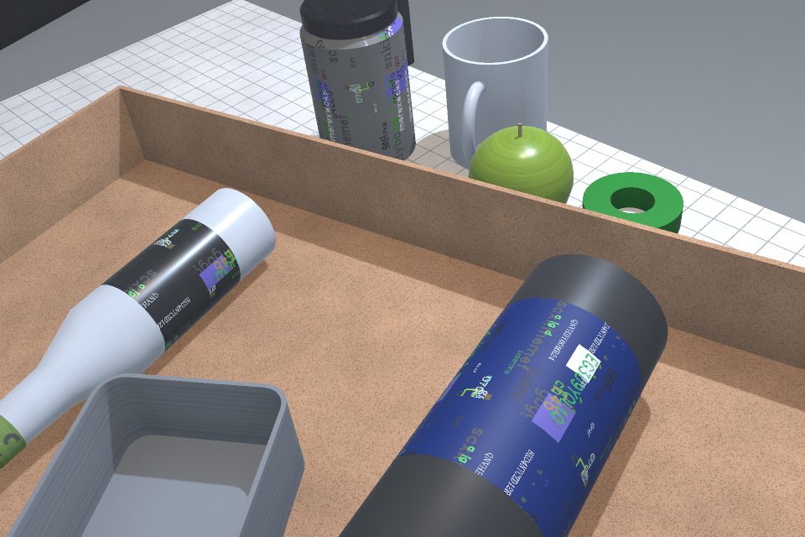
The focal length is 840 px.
Estimate depth: the mug at column 493, row 83. Tell me briefly. 63.3 cm or so.
What's the depth to the bottle at column 139, row 311? Answer in a sentence. I'd estimate 52.1 cm.
How far back from the lens is the jar at column 359, row 74? Answer in a sentence. It's about 63.8 cm away.
Find the depth of the spot at pixel column 122, row 498. Answer in a sentence. It's 47.4 cm away.
Guess how far the spot at pixel column 149, row 401 is from the lens. Tell me briefly. Looks like 48.5 cm.
